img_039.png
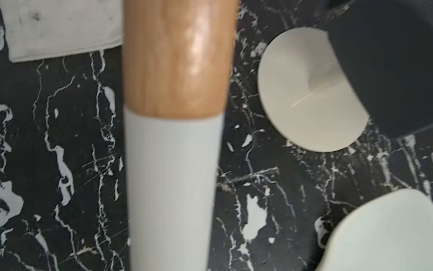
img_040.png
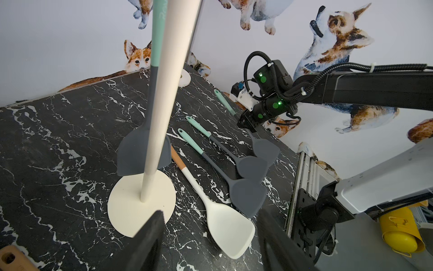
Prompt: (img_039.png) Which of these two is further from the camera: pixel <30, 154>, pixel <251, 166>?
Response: My answer is pixel <251, 166>.

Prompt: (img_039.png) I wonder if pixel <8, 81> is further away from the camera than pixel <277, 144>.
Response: no

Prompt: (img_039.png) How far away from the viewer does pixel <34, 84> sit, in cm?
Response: Its depth is about 25.8 cm.

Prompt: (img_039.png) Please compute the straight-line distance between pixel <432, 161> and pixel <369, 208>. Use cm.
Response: It comes to 12.5 cm.

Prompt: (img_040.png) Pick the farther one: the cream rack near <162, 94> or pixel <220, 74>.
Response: The more distant is pixel <220, 74>.

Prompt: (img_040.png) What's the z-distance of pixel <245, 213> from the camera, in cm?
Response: Looks like 38.1 cm.

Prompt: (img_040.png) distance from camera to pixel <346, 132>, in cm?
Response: Estimated at 57.2 cm.

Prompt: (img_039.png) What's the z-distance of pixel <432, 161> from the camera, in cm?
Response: Roughly 39.3 cm.

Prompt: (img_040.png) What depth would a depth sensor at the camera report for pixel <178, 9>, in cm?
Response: Estimated at 9.3 cm.

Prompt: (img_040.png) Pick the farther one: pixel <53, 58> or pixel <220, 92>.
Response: pixel <220, 92>

